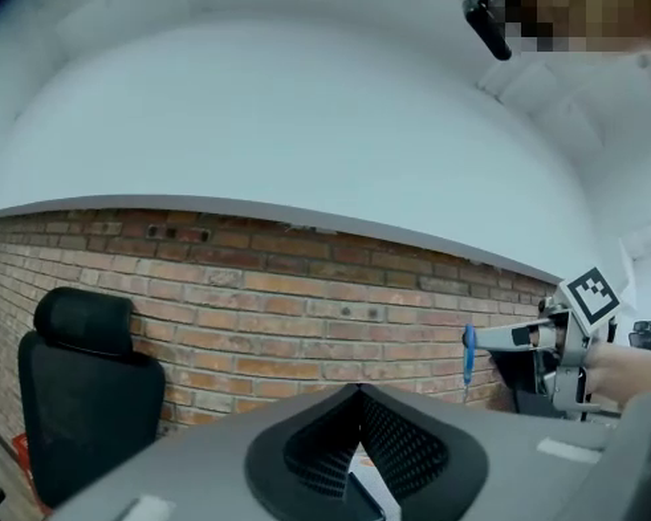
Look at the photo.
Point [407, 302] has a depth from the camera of 23.2 inches.
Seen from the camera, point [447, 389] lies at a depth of 20.4 inches.
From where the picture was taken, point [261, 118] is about 21.6 inches away.
